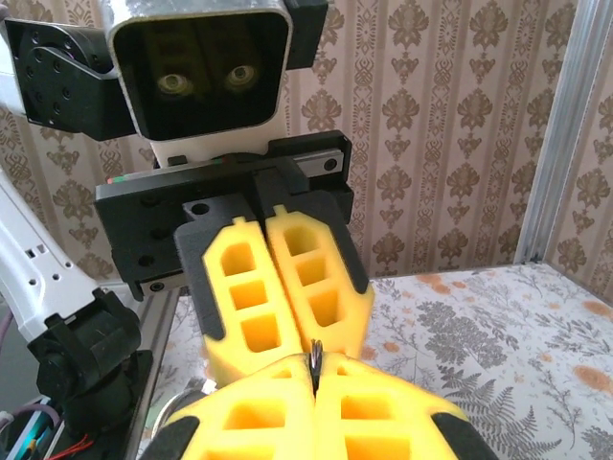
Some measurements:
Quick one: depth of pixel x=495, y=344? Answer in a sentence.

Pixel x=495, y=344 has a depth from the camera of 20.8 inches.

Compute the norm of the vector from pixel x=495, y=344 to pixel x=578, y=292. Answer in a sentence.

The straight-line distance between pixel x=495, y=344 and pixel x=578, y=292 is 9.5 inches.

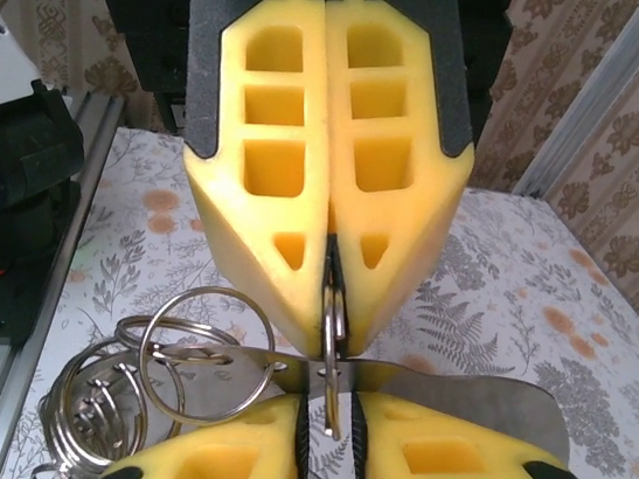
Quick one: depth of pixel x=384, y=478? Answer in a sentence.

Pixel x=384, y=478 has a depth from the camera of 2.4 inches.

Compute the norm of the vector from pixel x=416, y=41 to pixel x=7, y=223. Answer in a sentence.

The straight-line distance between pixel x=416, y=41 and pixel x=7, y=223 is 14.6 inches.

